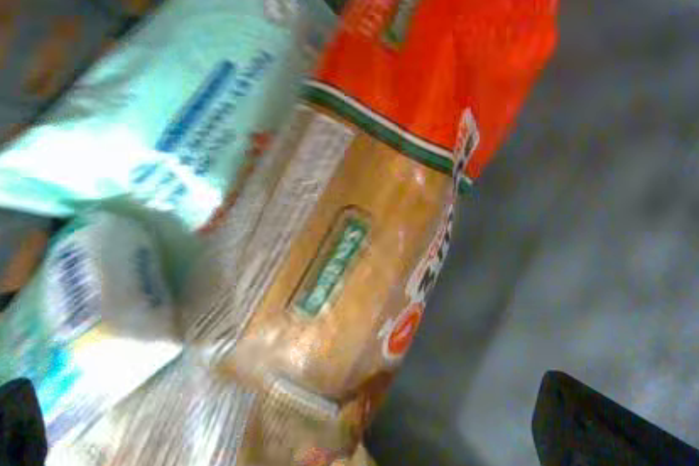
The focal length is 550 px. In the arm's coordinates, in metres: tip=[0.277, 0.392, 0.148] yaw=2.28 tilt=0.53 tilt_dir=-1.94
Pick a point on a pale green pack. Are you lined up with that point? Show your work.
Pale green pack: pixel (156, 93)
Spot straight below the gripper: (347, 332)
Offset right in the picture ≈ -0.066 m
Offset up in the picture ≈ 0.072 m
Picture right, in the arm's axes = (cos(yaw), sin(yaw)) = (cos(2.28), sin(2.28)) = (-0.651, 0.759)
Picture up, in the arm's axes = (-sin(yaw), cos(yaw)) = (-0.759, -0.651)
Move = offset right × picture right + offset up × picture up = -0.066 × (-0.651, 0.759) + 0.072 × (-0.759, -0.651) = (-0.012, -0.097) m
Goal = tip + move = (0.277, 0.392) + (-0.012, -0.097) = (0.265, 0.295) m
Length of the move = √((-0.012)² + (-0.097)²) = 0.098 m
Lined up (within 0.02 m)? 0.098 ≥ 0.02, so no
